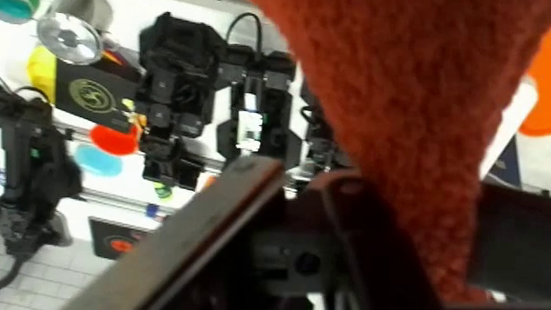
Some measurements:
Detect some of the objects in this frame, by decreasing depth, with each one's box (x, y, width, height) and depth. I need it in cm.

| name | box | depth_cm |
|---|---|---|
| black box | [89, 217, 58, 44] | 148.1 |
| light blue plate | [74, 145, 49, 32] | 121.5 |
| orange plastic lid | [89, 124, 52, 32] | 111.7 |
| black box | [55, 56, 86, 77] | 101.4 |

